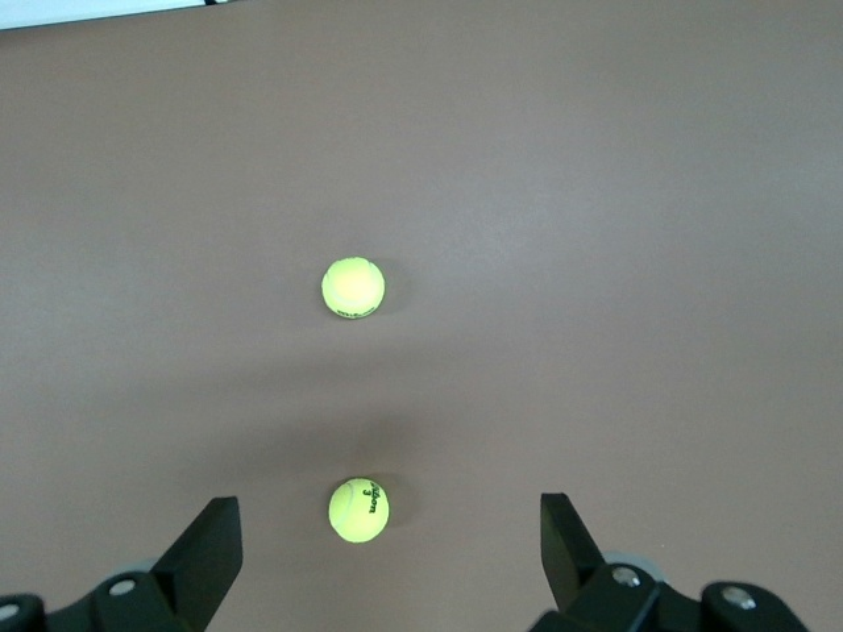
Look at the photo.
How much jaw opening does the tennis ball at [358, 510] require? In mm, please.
Around 65 mm across.
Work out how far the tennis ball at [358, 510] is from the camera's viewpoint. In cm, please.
It's about 55.0 cm away.
